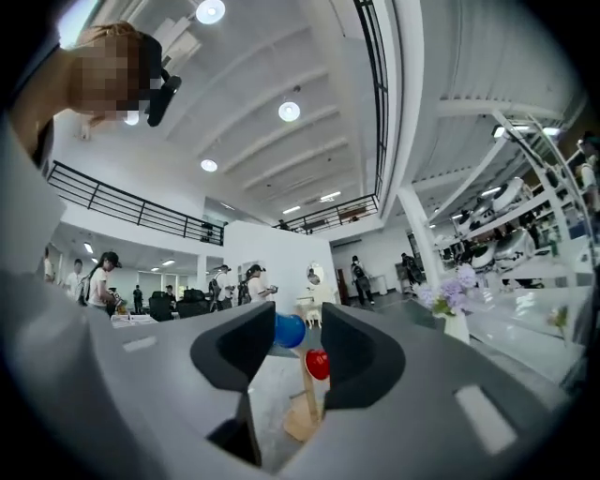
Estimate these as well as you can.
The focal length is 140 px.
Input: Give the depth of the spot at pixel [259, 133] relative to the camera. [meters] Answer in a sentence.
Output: From the lens, the spot at pixel [259, 133] is about 4.54 m away.
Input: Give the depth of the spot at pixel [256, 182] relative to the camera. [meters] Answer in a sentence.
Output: From the lens, the spot at pixel [256, 182] is about 6.86 m away.
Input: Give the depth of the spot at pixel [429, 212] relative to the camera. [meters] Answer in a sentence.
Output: From the lens, the spot at pixel [429, 212] is about 3.96 m away.
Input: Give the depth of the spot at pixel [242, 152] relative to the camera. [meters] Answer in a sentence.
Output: From the lens, the spot at pixel [242, 152] is about 5.13 m away.
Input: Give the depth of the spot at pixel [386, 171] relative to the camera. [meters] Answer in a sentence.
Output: From the lens, the spot at pixel [386, 171] is about 2.32 m away.
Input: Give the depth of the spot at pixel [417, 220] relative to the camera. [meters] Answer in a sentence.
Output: From the lens, the spot at pixel [417, 220] is about 1.97 m away.
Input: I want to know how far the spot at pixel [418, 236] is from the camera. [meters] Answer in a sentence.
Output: From the lens, the spot at pixel [418, 236] is about 1.96 m away.
